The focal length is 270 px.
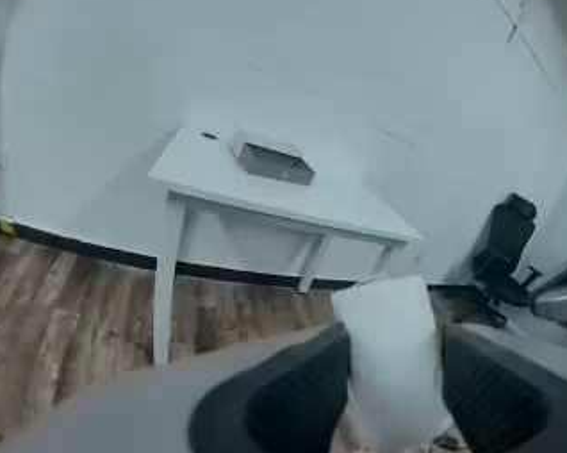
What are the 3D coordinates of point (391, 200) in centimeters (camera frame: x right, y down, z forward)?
(54.4, -13.0, 130.3)

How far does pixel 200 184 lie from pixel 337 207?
38.9 centimetres

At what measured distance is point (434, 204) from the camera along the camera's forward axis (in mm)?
1370

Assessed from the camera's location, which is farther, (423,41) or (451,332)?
(423,41)

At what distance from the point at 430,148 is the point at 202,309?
1.381 m

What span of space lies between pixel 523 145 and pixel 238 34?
182.0 centimetres

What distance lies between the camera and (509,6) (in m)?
0.782

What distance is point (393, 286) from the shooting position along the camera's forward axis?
10.4cm

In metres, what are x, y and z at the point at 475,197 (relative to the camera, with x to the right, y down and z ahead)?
(1.204, -0.176, 1.409)

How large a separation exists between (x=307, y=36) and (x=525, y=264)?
2297 mm

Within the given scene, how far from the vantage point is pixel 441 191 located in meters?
1.335

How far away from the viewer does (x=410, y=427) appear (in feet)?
0.335

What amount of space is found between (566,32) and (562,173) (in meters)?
1.198

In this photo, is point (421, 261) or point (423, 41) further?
point (421, 261)

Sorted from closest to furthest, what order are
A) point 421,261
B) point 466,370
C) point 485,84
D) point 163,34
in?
point 466,370 < point 163,34 < point 485,84 < point 421,261

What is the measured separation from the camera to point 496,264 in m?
1.467

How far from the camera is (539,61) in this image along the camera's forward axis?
946mm

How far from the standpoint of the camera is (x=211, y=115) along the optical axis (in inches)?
36.78

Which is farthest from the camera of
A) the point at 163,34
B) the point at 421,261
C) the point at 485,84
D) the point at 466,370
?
the point at 421,261

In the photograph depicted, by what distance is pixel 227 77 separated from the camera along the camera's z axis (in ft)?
2.871

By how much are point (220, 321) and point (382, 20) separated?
1.498 metres

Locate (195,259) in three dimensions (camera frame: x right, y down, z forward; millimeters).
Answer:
(-435, 162, 1405)

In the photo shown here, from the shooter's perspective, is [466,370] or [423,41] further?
[423,41]
